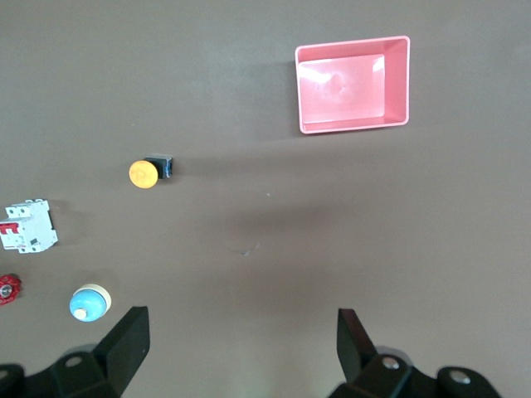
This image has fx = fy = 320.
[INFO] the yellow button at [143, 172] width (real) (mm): 39
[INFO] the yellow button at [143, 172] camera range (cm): 43
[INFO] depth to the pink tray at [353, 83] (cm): 48
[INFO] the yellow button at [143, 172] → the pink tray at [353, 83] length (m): 0.33
